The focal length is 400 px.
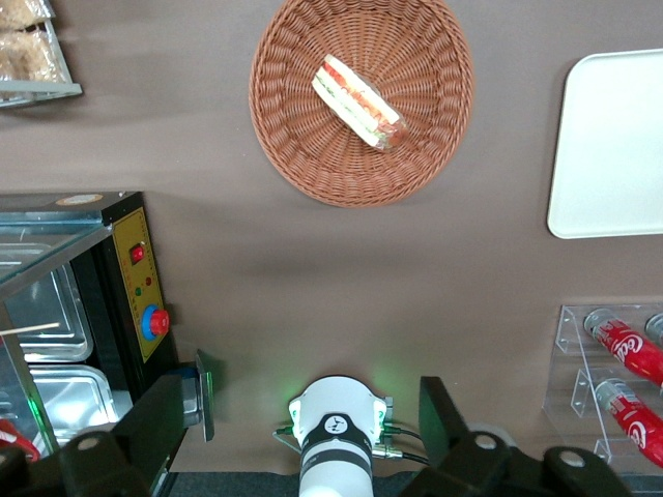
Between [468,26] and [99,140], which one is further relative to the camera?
[99,140]

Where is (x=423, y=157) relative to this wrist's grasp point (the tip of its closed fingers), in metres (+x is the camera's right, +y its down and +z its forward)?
(0.139, -0.189, 0.409)

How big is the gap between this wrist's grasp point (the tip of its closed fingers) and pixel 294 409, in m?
0.65

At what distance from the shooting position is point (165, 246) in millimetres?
671

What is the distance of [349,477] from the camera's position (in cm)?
56.6

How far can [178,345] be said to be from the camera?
74.7 centimetres

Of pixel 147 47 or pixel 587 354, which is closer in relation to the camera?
pixel 147 47

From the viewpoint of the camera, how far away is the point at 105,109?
1.930ft

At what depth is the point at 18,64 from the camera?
53.7 centimetres

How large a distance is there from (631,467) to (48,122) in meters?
1.24

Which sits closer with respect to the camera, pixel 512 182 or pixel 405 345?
pixel 512 182

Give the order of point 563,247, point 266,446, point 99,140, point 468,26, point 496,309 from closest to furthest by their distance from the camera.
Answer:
point 468,26
point 99,140
point 563,247
point 496,309
point 266,446

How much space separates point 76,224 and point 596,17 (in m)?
0.73

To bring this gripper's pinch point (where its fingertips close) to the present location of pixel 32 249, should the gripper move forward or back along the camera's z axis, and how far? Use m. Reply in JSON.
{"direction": "forward", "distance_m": 0.290}

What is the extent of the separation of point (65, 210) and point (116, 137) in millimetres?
146

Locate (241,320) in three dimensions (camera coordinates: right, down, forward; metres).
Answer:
(-0.166, 0.120, 0.723)

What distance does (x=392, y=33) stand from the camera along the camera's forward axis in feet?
1.73

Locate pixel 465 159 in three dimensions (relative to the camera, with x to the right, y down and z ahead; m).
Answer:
(0.197, -0.141, 0.603)

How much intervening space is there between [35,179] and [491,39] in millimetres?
713

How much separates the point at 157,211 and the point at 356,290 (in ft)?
1.16

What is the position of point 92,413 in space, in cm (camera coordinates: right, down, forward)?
(-39.4, 26.1, 65.1)

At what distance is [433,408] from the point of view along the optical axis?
125 millimetres

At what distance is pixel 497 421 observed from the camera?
0.80 meters

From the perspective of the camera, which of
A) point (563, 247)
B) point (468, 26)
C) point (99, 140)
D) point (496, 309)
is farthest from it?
point (496, 309)

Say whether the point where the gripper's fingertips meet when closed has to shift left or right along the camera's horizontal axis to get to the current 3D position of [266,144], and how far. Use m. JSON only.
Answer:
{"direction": "left", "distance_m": 0.080}

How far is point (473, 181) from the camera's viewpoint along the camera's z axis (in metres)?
0.61

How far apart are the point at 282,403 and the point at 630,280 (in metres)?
0.66
